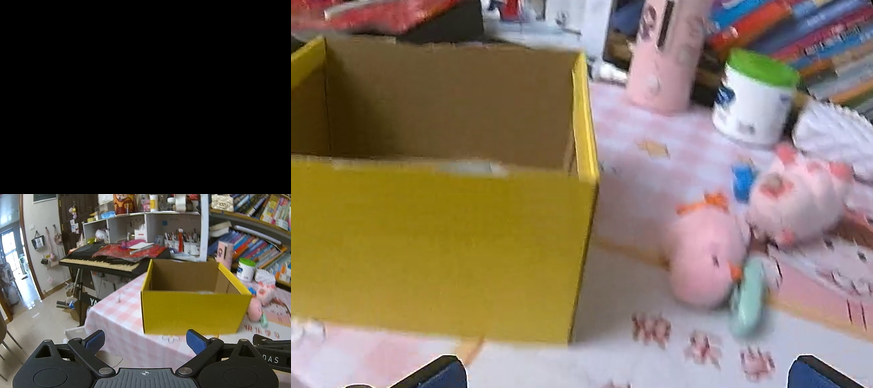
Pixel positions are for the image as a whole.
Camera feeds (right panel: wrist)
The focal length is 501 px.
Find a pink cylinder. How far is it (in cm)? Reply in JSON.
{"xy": [669, 44], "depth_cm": 56.5}
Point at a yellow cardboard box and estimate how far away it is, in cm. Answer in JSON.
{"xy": [395, 237], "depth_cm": 23.2}
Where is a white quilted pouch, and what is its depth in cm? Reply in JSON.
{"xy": [839, 138], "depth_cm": 56.5}
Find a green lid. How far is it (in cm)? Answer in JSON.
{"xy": [763, 69], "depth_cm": 54.9}
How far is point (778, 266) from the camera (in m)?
0.407
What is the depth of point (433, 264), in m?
0.245
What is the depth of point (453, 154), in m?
0.427
